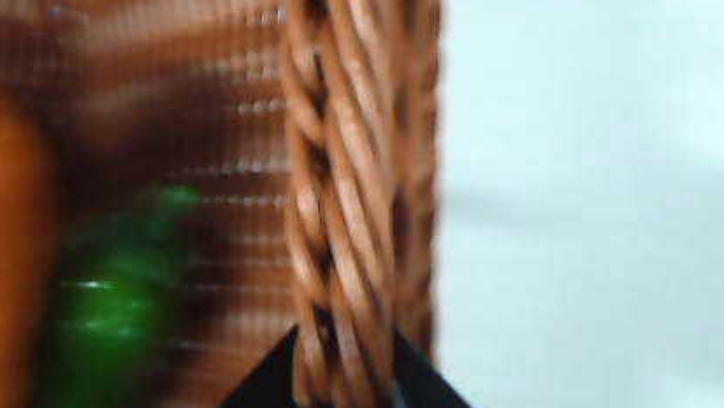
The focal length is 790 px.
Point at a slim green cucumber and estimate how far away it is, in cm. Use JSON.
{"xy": [102, 335], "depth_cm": 19.6}
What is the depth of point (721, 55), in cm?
26.3
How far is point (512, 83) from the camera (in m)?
0.298
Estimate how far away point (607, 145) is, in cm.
27.5
